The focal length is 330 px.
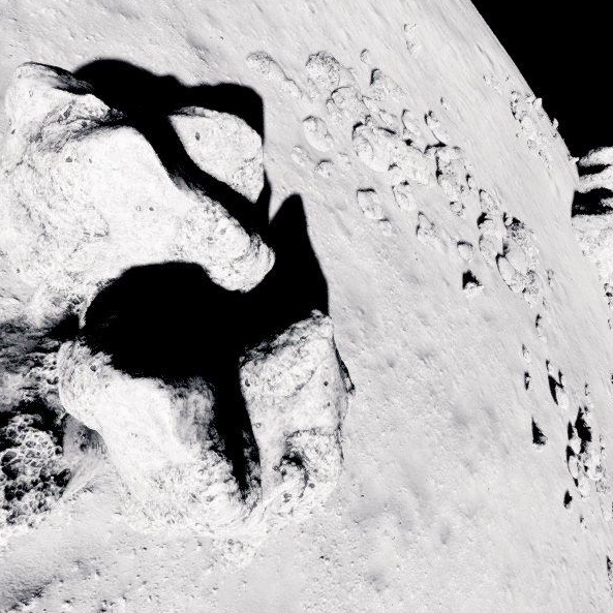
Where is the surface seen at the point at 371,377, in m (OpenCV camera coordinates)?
(1.49, 1.64, 7.67)

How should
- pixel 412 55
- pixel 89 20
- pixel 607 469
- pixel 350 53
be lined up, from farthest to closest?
pixel 607 469 → pixel 412 55 → pixel 350 53 → pixel 89 20

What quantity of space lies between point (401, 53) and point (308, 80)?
680cm

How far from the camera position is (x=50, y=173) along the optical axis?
331cm

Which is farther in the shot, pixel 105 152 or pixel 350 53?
pixel 350 53

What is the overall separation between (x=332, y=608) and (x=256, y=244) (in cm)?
618

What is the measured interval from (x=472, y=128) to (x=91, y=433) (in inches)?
722

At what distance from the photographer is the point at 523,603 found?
30.3ft

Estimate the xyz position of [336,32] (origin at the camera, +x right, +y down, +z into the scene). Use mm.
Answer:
(992, -9147, 10926)

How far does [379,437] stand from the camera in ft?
24.1

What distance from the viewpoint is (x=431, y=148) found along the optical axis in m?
12.2

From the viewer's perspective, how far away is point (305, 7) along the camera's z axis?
1023 cm

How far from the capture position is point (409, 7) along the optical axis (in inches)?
595

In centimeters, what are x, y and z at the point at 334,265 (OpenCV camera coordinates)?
(66, -100, 794)

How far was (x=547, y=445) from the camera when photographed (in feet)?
41.1

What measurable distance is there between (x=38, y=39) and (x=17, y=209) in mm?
3403

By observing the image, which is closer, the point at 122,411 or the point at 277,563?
the point at 122,411

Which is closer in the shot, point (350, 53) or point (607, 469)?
point (350, 53)

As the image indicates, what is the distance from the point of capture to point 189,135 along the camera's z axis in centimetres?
396

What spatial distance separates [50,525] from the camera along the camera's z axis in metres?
3.73

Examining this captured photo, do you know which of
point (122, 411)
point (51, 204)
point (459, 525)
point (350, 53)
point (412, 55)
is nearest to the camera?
point (122, 411)

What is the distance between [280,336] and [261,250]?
1214 millimetres

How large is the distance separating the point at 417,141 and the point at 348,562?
12.5 metres
